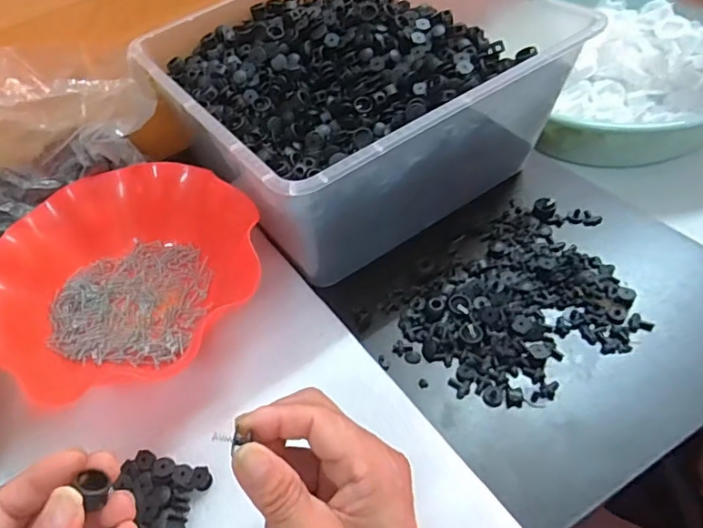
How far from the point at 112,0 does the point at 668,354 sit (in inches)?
20.99

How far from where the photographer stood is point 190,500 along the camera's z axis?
33.7cm

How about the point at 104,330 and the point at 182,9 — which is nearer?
the point at 104,330

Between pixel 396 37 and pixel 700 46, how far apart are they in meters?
0.409

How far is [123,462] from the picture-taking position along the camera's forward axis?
35.0cm

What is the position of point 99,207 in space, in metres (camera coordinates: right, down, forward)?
(-0.230, -0.052, 0.461)

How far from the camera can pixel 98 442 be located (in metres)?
0.356

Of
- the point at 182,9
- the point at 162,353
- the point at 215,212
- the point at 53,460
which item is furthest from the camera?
the point at 182,9

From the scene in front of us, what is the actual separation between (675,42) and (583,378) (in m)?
0.502

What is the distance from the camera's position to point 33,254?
0.431 meters

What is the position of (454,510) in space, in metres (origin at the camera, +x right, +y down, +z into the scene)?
(0.057, 0.143, 0.338)

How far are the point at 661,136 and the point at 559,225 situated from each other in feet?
0.650

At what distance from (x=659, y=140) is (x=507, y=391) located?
36.2 cm

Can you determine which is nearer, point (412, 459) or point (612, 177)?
point (412, 459)

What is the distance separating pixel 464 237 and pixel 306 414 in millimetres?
269

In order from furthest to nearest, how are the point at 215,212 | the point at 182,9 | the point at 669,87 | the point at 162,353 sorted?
1. the point at 669,87
2. the point at 182,9
3. the point at 215,212
4. the point at 162,353

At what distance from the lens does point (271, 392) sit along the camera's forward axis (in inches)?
15.52

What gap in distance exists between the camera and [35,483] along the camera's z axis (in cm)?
22.6

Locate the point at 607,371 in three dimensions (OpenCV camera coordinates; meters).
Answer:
(0.169, 0.072, 0.409)

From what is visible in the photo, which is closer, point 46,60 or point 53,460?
point 53,460

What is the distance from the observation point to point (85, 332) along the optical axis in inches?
16.40

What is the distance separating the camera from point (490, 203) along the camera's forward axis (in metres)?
0.516

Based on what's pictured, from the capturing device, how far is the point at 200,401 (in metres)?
0.389
